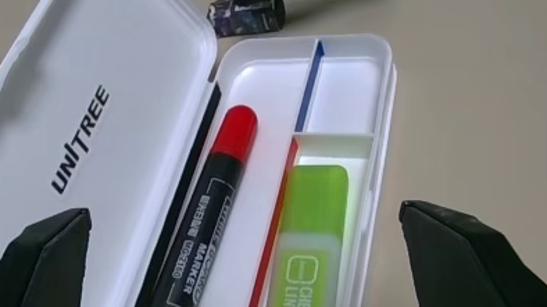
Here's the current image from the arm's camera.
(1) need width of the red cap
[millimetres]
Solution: 16
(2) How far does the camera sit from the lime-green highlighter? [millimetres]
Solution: 207
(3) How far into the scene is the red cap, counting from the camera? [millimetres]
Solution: 258
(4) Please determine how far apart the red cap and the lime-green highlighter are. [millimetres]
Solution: 86
